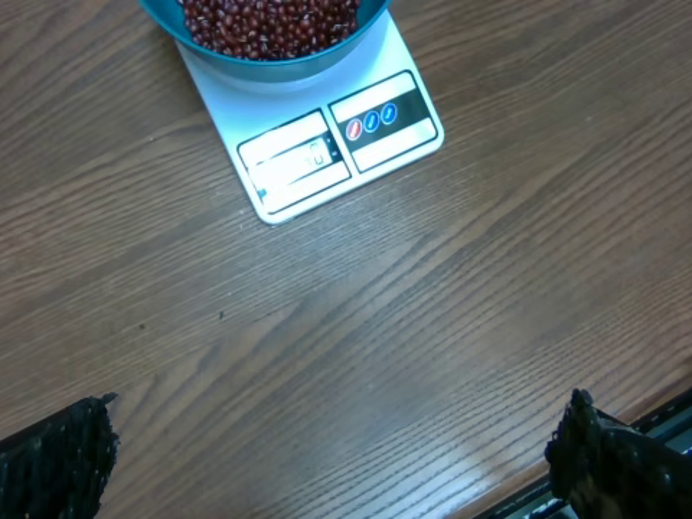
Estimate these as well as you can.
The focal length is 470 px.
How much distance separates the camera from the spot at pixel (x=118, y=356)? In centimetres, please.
33.7cm.
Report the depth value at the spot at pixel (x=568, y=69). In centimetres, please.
37.9cm.
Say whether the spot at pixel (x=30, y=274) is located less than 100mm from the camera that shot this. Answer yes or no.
No.
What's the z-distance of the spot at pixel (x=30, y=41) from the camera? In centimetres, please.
34.9cm.
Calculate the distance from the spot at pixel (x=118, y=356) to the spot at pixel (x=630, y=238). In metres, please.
0.403m.
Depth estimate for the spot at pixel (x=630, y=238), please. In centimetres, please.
37.2cm.
